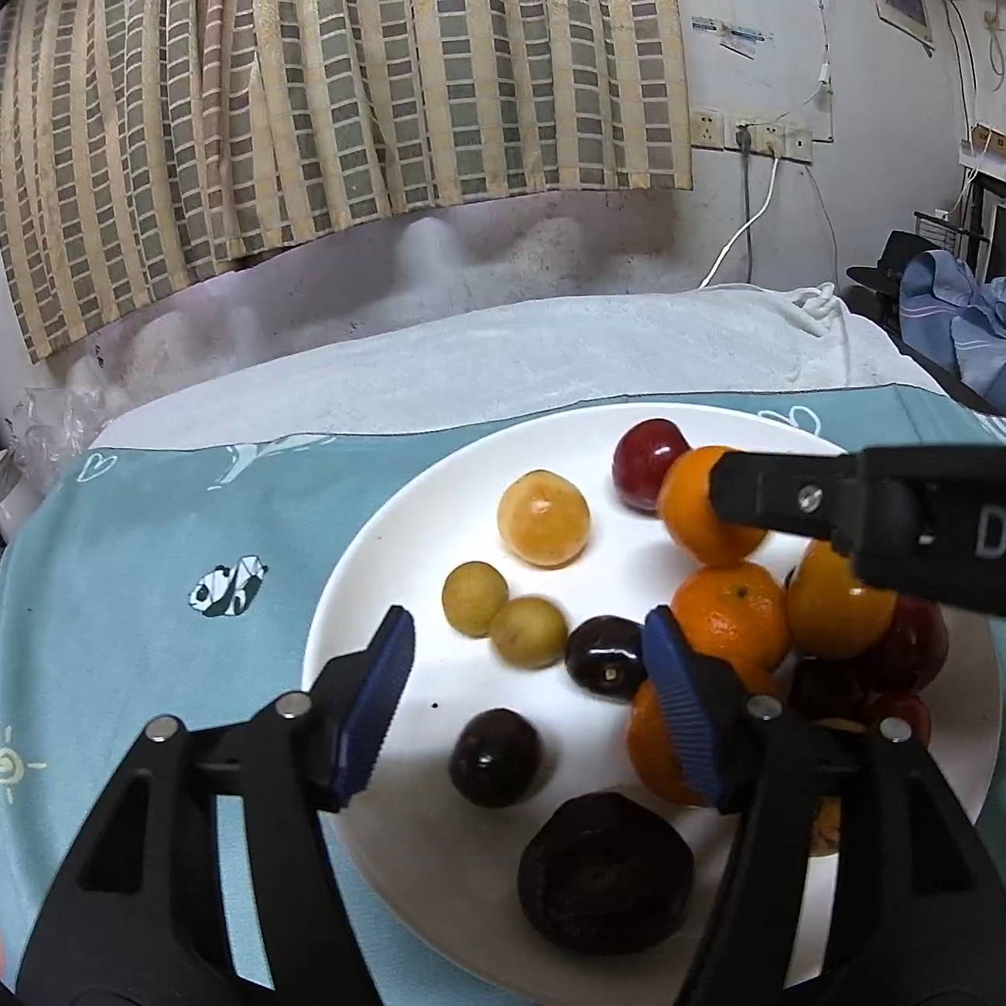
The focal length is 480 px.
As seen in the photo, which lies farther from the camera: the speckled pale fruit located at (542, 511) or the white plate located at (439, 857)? the speckled pale fruit
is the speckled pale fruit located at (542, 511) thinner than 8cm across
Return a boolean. true
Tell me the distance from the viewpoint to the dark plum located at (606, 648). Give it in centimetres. 14.0cm
